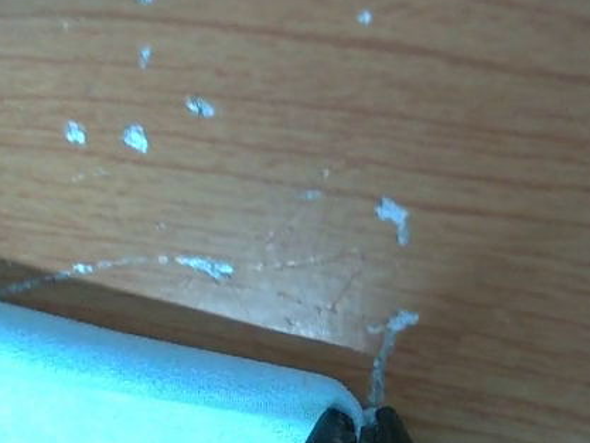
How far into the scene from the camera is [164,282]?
4.03 inches

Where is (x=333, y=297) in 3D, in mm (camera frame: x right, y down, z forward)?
(6, 13, 91)

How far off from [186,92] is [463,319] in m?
0.06

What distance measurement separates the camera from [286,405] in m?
0.10

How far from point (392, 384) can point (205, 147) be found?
0.05 meters

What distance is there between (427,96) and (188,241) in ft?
0.15

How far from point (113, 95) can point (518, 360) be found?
3.09 inches

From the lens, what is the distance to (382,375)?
0.301ft

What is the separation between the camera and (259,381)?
9.8 cm

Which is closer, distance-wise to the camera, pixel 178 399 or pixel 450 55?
pixel 450 55

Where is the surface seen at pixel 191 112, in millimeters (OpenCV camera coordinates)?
(-16, -17, 92)

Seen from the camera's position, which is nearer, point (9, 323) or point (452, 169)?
point (452, 169)

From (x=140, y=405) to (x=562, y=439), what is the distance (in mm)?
76

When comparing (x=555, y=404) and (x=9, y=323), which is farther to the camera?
(x=9, y=323)

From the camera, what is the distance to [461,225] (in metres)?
0.08

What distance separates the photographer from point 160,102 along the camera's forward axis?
93 millimetres

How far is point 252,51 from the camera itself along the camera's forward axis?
8.5cm

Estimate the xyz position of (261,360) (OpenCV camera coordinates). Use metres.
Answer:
(-0.006, 0.025, 0.099)

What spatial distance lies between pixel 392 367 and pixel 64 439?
2.87 inches

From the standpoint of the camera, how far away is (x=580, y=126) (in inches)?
2.81

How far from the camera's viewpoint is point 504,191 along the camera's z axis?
7.7 cm
